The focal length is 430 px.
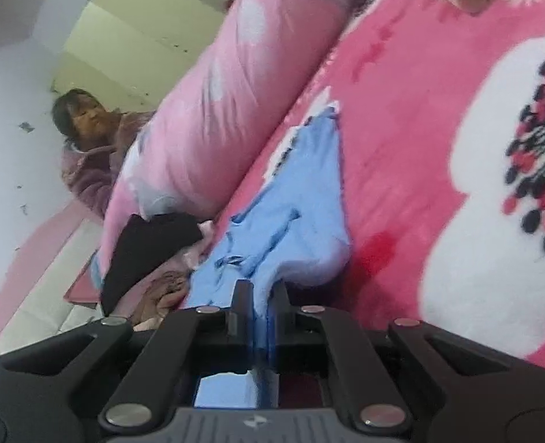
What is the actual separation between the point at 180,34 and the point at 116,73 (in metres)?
0.544

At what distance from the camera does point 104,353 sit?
77 millimetres

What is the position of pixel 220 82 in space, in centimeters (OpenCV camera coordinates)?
(-10.7, -28.8, 86.6)

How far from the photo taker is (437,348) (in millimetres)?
82

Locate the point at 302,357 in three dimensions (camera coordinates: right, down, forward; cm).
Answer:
(0.7, 3.0, 9.2)

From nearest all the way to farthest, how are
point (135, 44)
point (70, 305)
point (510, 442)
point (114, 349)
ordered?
point (510, 442) < point (114, 349) < point (70, 305) < point (135, 44)

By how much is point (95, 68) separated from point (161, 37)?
552 millimetres

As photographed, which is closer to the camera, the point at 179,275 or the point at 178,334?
the point at 178,334

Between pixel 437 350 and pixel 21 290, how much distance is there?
1990mm

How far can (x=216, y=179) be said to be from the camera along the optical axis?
887 mm

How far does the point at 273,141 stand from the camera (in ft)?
2.749

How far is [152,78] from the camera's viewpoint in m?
2.693

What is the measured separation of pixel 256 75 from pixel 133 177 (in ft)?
1.329

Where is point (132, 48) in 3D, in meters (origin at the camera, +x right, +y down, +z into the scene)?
(-0.918, -1.132, 2.588)

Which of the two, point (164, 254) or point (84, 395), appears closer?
point (84, 395)

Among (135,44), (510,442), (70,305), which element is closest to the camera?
(510,442)

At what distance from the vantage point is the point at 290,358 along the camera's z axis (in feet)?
0.302

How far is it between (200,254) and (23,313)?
3.927 feet

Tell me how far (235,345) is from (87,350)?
0.032 meters

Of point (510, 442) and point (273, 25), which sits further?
point (273, 25)

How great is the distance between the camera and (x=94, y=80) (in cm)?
273.1

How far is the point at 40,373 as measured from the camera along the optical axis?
70 mm

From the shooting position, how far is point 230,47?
2.830ft
